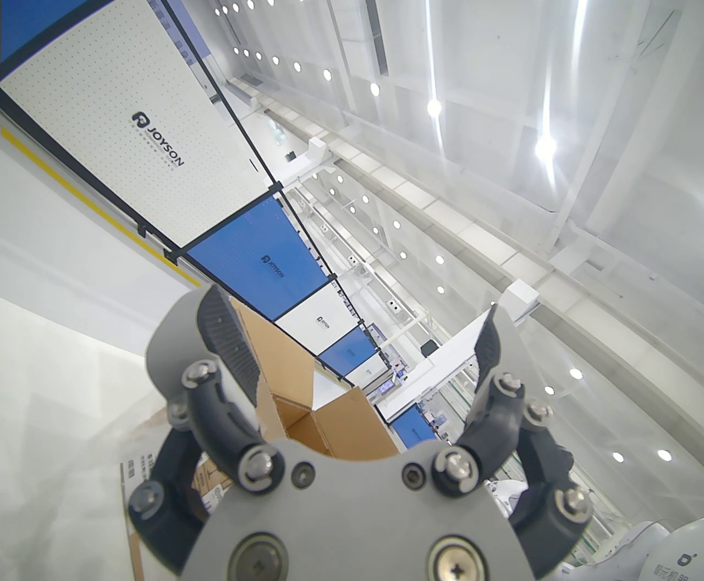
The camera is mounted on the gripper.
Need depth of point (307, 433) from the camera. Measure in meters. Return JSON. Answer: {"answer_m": 0.53}
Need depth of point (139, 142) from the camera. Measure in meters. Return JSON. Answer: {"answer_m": 1.67}
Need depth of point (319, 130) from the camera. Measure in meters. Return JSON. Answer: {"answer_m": 11.15}
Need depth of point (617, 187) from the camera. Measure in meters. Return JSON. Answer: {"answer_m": 5.40}
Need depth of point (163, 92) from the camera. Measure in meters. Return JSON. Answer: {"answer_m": 1.56}
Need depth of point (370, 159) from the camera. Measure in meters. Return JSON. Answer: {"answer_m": 10.81}
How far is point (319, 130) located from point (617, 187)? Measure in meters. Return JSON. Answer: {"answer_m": 10.47}
